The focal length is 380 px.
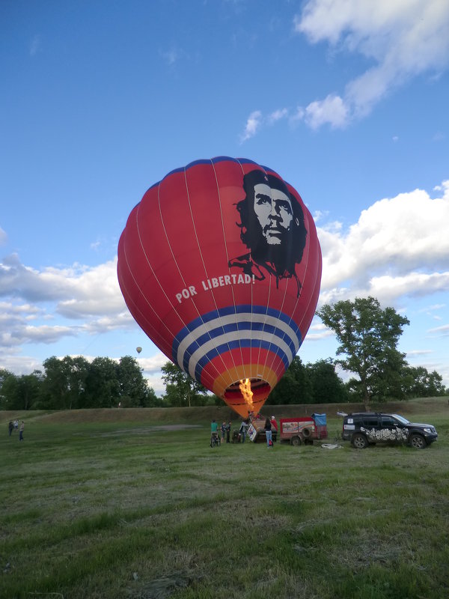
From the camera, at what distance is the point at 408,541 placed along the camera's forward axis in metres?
5.11

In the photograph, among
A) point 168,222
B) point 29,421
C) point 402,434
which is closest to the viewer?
point 402,434

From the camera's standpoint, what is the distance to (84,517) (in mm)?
6793

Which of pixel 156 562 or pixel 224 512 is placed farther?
pixel 224 512

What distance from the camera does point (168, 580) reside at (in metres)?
4.32

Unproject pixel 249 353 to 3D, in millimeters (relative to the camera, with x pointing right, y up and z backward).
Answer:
(1185, -2564, -18156)

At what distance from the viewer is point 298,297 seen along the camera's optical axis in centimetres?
1947

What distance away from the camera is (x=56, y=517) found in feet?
23.4

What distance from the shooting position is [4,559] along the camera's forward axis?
5.21 metres

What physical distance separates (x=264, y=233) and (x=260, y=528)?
1409 centimetres

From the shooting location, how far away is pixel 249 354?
1816 centimetres

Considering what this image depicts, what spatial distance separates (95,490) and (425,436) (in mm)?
12347

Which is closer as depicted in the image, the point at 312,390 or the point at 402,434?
the point at 402,434

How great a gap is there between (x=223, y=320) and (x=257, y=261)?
126 inches

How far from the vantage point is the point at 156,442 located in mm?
22109

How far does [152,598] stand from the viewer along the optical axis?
3986 millimetres

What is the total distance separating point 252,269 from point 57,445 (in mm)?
15249

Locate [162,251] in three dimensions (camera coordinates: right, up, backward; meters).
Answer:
(-3.02, 2.34, -18.59)

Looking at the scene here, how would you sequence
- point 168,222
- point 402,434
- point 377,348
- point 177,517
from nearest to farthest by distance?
1. point 177,517
2. point 402,434
3. point 168,222
4. point 377,348

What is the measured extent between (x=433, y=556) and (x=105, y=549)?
4193 mm

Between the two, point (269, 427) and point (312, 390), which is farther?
point (312, 390)

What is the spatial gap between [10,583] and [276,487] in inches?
221

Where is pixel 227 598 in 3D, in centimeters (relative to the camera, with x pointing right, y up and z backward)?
(3, -303, -389)
